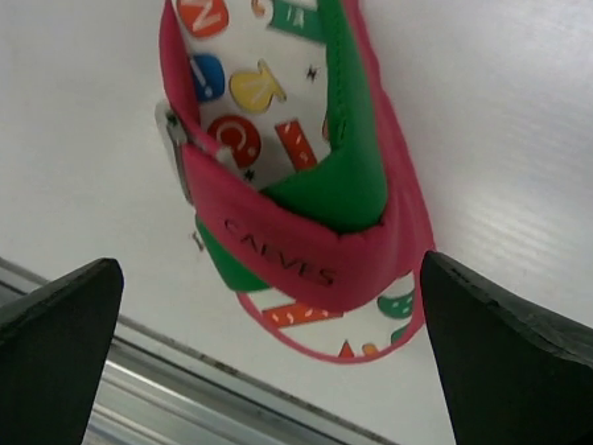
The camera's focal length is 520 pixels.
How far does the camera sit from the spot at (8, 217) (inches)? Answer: Approximately 12.8 in.
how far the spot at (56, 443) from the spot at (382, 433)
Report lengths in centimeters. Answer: Approximately 24.9 cm.
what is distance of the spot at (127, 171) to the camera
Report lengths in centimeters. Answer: Approximately 29.4 cm.
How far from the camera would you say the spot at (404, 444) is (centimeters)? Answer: Approximately 31.9 cm.
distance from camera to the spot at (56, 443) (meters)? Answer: Approximately 0.108 m.
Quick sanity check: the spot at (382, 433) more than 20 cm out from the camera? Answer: Yes.
